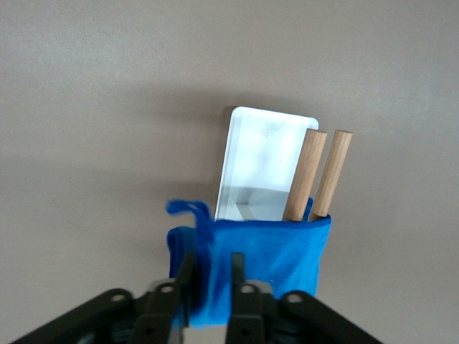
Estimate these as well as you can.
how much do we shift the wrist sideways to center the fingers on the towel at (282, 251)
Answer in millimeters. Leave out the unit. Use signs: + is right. 44
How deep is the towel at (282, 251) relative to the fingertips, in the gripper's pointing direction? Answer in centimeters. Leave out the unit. 1.9
